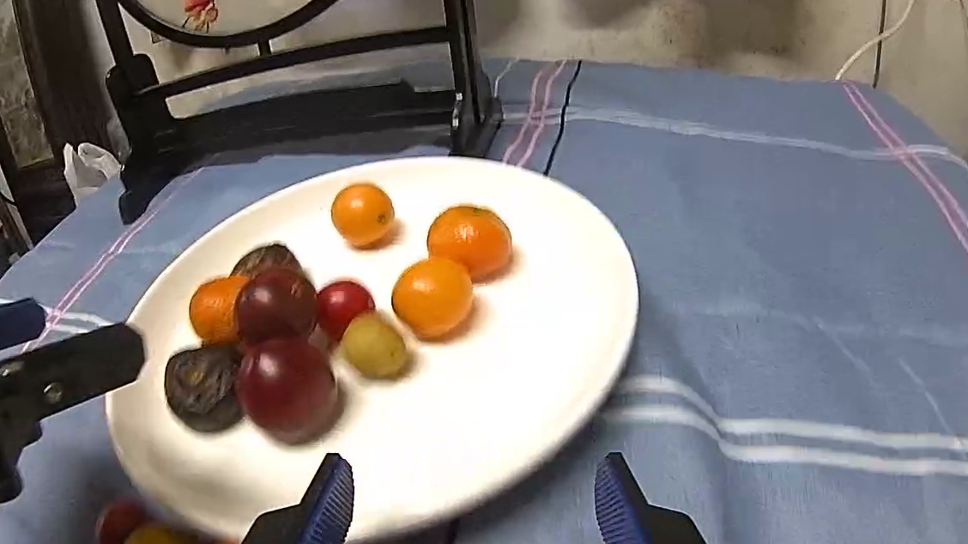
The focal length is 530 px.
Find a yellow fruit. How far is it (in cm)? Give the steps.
Position in the image: (375, 347)
Edge pixels: (350, 324), (401, 376)
Apparent size = √((401 - 350)² + (376 - 324)²) = 73 px
Real size ≈ 3.1 cm
Depth = focal length · real size / apparent size = 530 · 3.1 / 73 = 22.5 cm
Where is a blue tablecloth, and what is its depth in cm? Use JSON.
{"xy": [816, 295], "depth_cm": 24.2}
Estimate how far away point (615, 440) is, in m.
0.196
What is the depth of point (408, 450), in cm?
20.2
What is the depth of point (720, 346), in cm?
22.9
